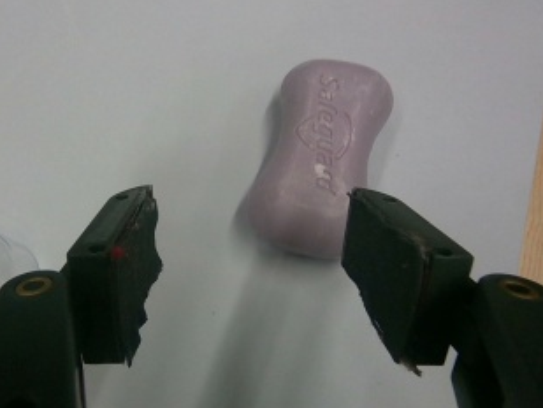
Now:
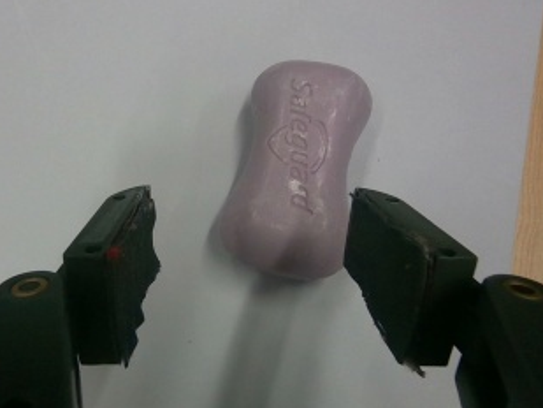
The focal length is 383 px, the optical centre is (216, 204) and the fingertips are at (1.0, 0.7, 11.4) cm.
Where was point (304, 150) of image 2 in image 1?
[330, 138]
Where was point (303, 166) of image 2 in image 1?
[328, 152]
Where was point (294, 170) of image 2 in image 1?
[320, 156]
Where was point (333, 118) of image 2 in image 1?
[357, 111]
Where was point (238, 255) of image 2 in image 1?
[263, 233]
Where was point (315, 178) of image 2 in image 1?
[339, 164]
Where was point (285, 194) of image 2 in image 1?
[311, 177]
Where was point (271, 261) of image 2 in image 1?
[295, 238]
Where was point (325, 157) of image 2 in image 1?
[349, 145]
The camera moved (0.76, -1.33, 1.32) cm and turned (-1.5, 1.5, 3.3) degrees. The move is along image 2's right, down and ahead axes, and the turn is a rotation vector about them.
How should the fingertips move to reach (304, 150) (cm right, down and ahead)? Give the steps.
Match in image 1: (330, 138)
Lens distortion: small
With the camera's turn undone = (330, 138) rotated by (1.5, -1.5, -3.3) degrees = (315, 122)
Parallax in y = 122 - 150 = -28 px
Pixels from centre = 122 - 204 = -82 px
Depth = (focal length × move down - pixels from centre × move ahead) / parallax = (383 × (-1.33) - (-82) × 1.32) / (-28) = (-509.39 - (-108.24)) / (-28) = -401.15 / (-28) = 14.3 cm
Right of the camera = (x - centre x) × depth / focal length = (304 - 216) × 14.3 / 383 = 3.3 cm
Down from the camera = (y - centre y) × depth / focal length = (150 - 204) × 14.3 / 383 = -2.0 cm
Offset = (right, down, depth) - fingertips = (3.3, -2.0, 14.3) - (1.0, 0.7, 11.4) = (2.3, -2.7, 2.9) cm
Would closing now pinch that exact spot? no
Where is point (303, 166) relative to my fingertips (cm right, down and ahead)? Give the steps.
Match in image 1: (328, 152)
Lens distortion: small
With the camera's turn undone = (328, 152) rotated by (1.5, -1.5, -3.3) degrees = (314, 136)
Parallax in y = 136 - 166 = -30 px
Pixels from centre = 136 - 204 = -68 px
Depth = (focal length × move down - pixels from centre × move ahead) / parallax = (383 × (-1.33) - (-68) × 1.32) / (-30) = (-509.39 - (-89.76)) / (-30) = -419.63 / (-30) = 14.0 cm
Right of the camera = (x - centre x) × depth / focal length = (303 - 216) × 14.0 / 383 = 3.2 cm
Down from the camera = (y - centre y) × depth / focal length = (166 - 204) × 14.0 / 383 = -1.4 cm
Offset = (right, down, depth) - fingertips = (3.2, -1.4, 14.0) - (1.0, 0.7, 11.4) = (2.2, -2.1, 2.6) cm
Would closing now pinch that exact spot? no
